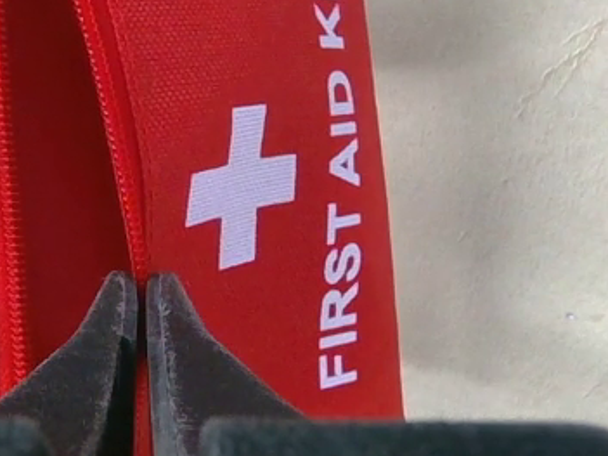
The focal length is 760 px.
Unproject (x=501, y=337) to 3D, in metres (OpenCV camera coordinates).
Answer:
(0.068, 0.039, 0.289)

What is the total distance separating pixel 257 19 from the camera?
0.167 meters

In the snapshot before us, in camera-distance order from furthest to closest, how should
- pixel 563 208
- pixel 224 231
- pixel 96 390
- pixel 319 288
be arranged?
1. pixel 563 208
2. pixel 319 288
3. pixel 224 231
4. pixel 96 390

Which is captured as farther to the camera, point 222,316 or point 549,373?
point 549,373

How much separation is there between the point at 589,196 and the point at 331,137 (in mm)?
133

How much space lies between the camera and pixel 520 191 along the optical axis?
28.8 cm

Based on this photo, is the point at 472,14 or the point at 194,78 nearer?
the point at 194,78

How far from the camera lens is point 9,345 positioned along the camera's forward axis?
5.17 inches

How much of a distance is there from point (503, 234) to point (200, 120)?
0.165 meters

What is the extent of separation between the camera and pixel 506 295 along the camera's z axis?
0.947 feet

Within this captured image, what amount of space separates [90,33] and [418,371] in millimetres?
202

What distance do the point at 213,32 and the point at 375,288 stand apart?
8.0 centimetres

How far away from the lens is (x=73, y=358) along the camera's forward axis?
0.095 m

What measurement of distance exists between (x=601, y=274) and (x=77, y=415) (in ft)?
0.783

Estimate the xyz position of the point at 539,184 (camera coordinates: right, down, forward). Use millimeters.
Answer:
(81, -16, 286)

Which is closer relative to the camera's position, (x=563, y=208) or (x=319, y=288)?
(x=319, y=288)

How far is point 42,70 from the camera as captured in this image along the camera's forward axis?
0.136m

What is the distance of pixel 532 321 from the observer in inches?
11.28

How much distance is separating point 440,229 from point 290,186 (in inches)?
5.17

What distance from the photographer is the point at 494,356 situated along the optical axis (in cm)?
29.0

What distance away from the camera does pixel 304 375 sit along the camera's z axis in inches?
7.20

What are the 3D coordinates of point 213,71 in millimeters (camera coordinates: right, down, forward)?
(-19, -33, 157)

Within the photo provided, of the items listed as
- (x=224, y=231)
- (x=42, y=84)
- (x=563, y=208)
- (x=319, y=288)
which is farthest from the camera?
(x=563, y=208)
